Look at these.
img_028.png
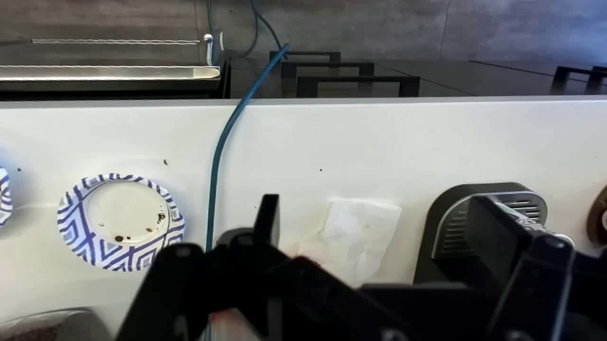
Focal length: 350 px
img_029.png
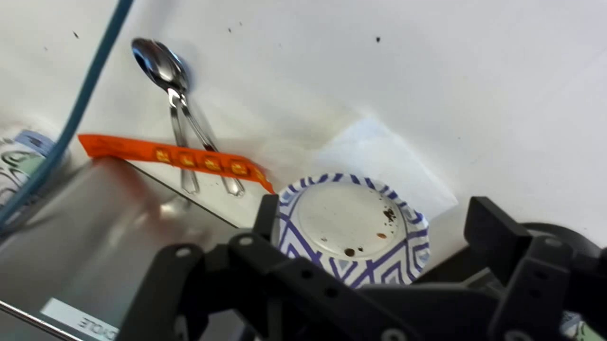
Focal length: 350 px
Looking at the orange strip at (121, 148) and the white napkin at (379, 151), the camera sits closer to the white napkin.
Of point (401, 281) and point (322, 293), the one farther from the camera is point (401, 281).
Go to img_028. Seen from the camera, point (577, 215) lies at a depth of 0.640 m.
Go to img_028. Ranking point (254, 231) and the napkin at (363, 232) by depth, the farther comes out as the napkin at (363, 232).
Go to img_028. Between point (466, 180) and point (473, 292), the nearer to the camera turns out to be point (473, 292).
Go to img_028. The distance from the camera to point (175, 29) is 1.599 m.
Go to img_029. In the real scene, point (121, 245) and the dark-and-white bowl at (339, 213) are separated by 0.206 m, point to point.
